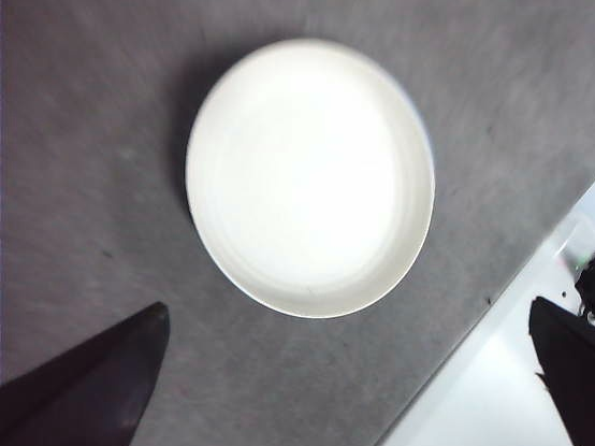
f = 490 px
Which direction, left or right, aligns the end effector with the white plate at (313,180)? To grasp the white plate at (313,180), the jaws have to slide left.
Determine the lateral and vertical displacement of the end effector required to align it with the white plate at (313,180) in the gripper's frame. The in-plane displacement from the gripper axis to the white plate at (313,180) amounts to 0.032 m to the left and 0.053 m down.
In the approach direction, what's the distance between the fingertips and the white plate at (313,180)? Along the gripper's pointing direction, the white plate at (313,180) lies ahead of the fingertips by 0.263 m.
